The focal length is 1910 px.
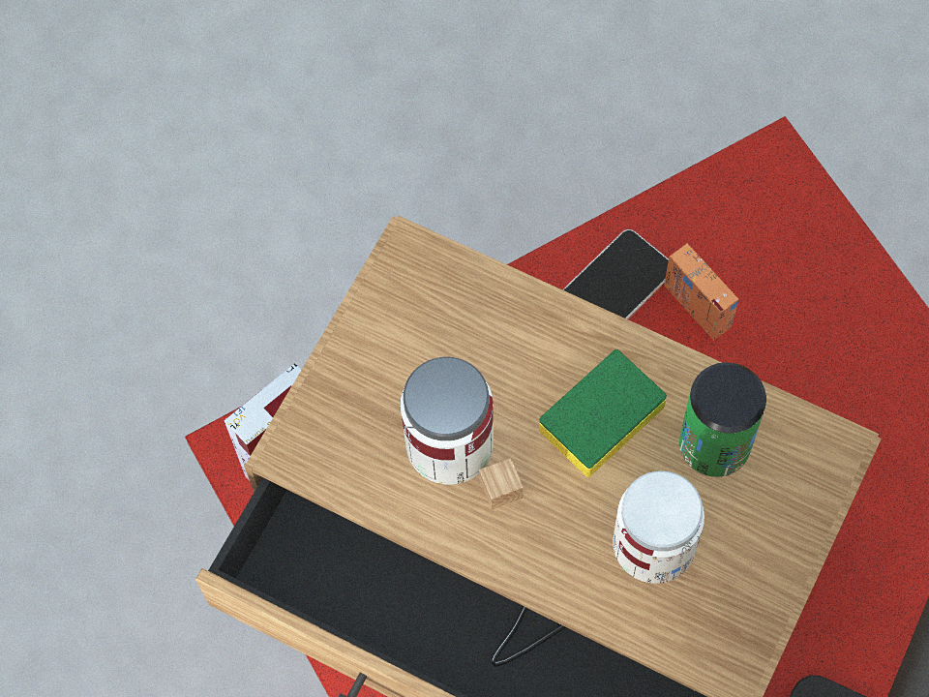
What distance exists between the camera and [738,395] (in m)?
1.66

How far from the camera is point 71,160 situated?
2.95 meters

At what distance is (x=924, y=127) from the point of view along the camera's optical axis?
294.1 cm

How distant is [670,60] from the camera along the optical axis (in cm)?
299.8

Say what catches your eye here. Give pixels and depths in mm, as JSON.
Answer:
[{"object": "sponge", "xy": [602, 412], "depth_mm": 1752}, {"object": "box", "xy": [701, 291], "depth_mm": 2084}]

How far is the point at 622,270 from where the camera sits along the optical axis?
2.17 m

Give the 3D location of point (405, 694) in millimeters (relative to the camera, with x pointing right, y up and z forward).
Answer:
(-53, -313, 1729)

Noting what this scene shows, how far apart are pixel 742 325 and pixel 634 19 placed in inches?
39.77

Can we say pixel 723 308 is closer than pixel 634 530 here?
No

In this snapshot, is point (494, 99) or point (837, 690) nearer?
point (837, 690)

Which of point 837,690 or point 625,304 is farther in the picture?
point 625,304

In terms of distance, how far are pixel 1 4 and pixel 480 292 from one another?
1.53m

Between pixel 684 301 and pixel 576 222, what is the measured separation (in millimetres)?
761

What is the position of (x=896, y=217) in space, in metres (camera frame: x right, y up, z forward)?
(0.651, 0.197, 2.881)

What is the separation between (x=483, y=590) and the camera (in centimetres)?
181.8

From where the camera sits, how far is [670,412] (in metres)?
1.78

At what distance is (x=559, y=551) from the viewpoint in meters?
1.73

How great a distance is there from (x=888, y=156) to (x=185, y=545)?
1209mm
